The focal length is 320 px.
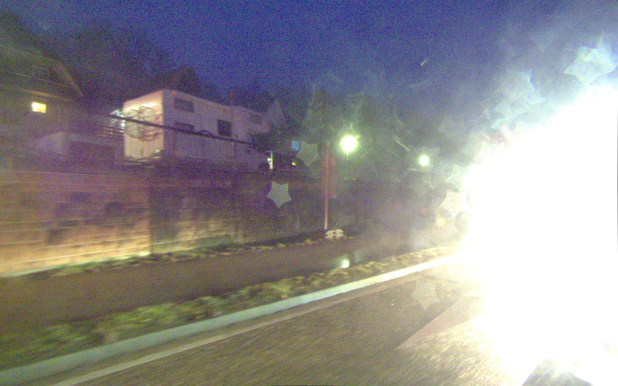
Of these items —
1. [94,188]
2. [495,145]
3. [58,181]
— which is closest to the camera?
[58,181]

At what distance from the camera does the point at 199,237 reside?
813 cm

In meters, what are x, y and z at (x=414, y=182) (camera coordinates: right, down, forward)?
(9.63, -0.59, 28.18)

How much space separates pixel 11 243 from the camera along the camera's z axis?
16.4 ft

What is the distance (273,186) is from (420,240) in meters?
4.98

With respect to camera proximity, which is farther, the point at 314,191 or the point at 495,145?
the point at 495,145

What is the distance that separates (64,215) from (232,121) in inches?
297

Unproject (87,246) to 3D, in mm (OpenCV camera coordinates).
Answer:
(-4011, 1021, 5895)

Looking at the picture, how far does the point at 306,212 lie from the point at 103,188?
7553 mm

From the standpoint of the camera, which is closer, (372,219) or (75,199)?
(75,199)

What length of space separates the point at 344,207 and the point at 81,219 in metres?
11.5

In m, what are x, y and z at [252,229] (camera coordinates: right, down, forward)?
(-1.61, 1.17, 9.79)

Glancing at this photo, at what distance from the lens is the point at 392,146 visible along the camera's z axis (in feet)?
107

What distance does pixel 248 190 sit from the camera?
9.87m

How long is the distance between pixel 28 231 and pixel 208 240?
3.73 meters

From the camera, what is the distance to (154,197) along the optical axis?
7.13 metres

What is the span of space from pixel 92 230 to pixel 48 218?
0.73 m

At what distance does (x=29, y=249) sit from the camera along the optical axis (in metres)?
5.15

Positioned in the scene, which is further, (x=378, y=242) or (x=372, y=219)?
(x=372, y=219)

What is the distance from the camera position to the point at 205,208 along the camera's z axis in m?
8.36

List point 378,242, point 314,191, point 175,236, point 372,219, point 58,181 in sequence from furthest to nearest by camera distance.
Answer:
1. point 372,219
2. point 314,191
3. point 378,242
4. point 175,236
5. point 58,181

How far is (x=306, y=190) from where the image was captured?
12.8m

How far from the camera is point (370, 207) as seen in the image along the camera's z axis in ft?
61.8
